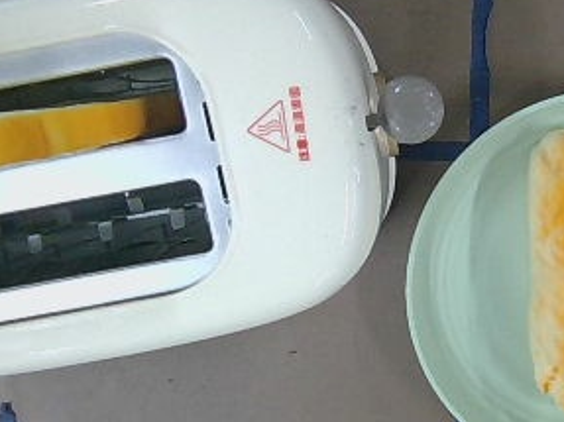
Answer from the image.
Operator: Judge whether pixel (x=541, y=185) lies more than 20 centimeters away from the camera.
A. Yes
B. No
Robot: A
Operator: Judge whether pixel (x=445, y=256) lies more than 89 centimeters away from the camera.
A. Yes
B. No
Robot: B
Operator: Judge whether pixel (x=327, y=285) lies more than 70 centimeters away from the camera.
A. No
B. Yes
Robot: A
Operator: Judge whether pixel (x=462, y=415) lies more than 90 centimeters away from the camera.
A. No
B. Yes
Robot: A
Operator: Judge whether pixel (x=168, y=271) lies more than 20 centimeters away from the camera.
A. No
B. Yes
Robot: B
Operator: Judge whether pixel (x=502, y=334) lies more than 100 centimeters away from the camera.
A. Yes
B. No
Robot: B
